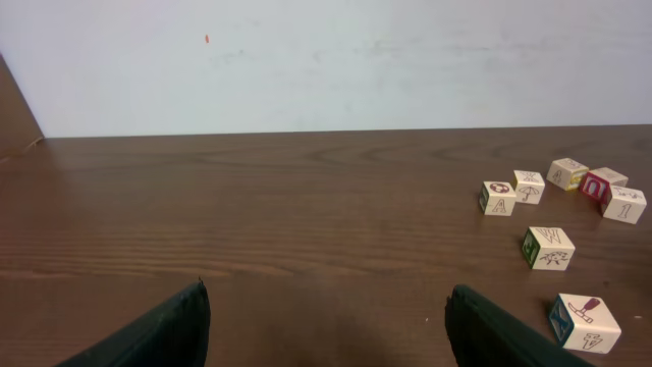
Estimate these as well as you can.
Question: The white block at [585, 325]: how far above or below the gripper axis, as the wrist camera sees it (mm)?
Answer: down 121

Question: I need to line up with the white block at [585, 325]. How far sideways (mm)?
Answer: right 184

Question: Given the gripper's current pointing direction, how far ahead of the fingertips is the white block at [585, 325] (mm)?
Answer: 95

